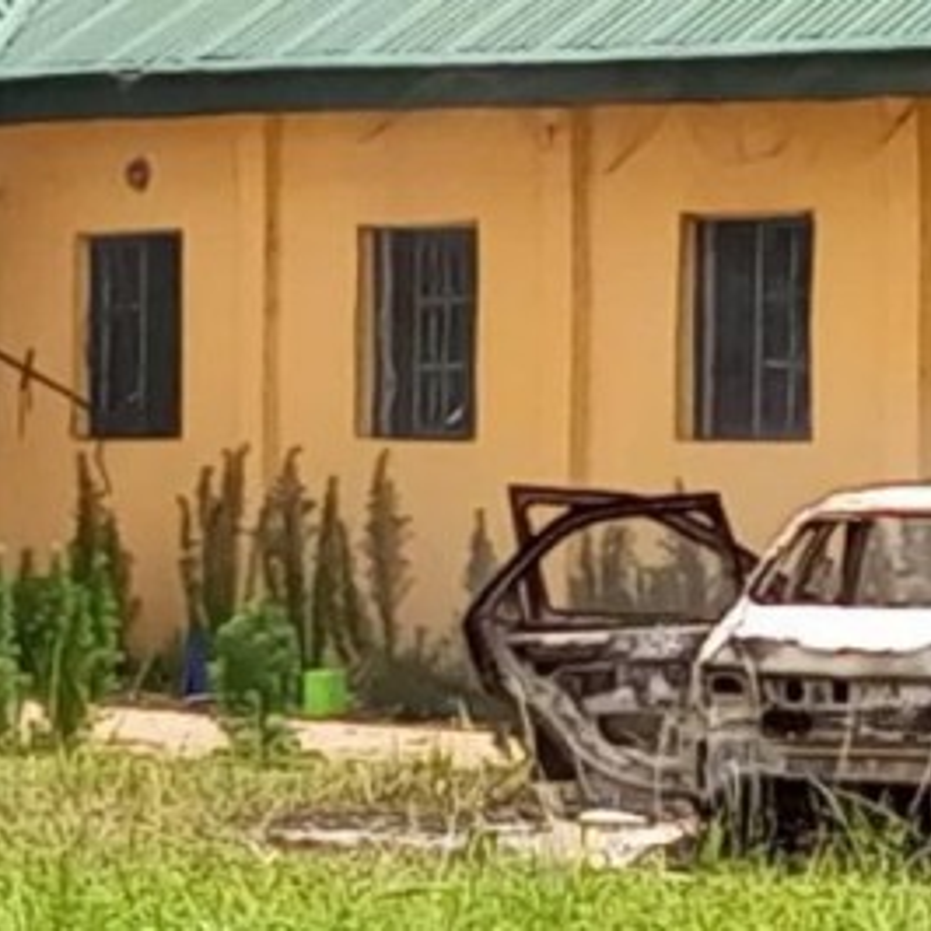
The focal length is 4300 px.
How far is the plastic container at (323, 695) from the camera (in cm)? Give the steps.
Edges: (325, 666), (325, 717)
Actual span ≈ 25.8 cm
Apparent span = 717 - 666 = 51 px
Distance = focal length × actual span / apparent span = 4300 × 25.8 / 51 = 2175.3 cm
